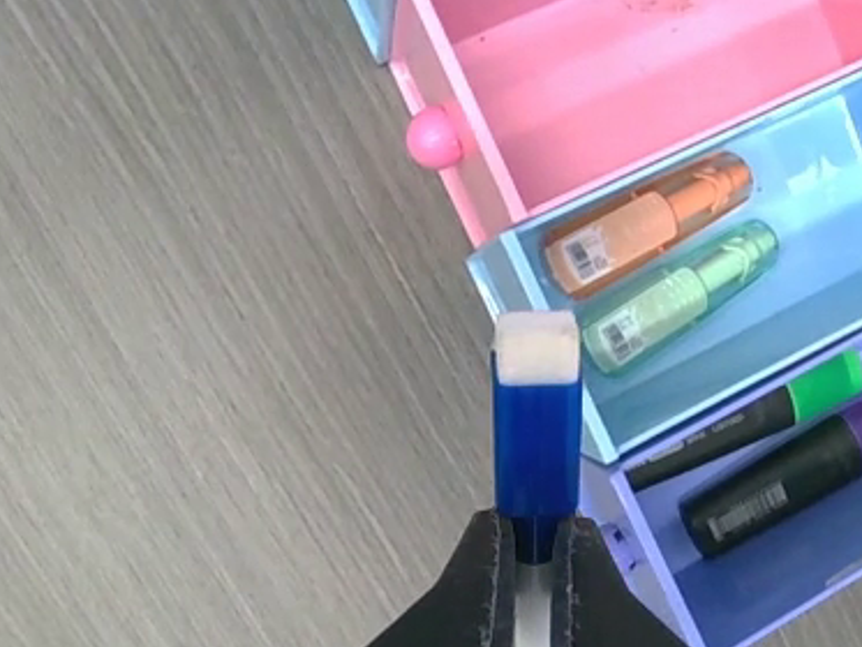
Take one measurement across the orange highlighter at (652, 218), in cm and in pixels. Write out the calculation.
Actual span ≈ 8.4 cm
Opposite edges: (553, 274), (745, 166)
Apparent span = √((745 − 553)² + (274 − 166)²) = 220 px
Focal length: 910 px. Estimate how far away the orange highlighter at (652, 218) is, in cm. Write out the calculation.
Depth = focal length × actual span / apparent span = 910 × 8.4 / 220 = 34.7 cm
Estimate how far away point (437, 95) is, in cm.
27.6
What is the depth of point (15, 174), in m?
0.291
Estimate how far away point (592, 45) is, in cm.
32.8
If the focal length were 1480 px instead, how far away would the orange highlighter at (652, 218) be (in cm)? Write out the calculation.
Depth = focal length × actual span / apparent span = 1480 × 8.4 / 220 = 56.5 cm
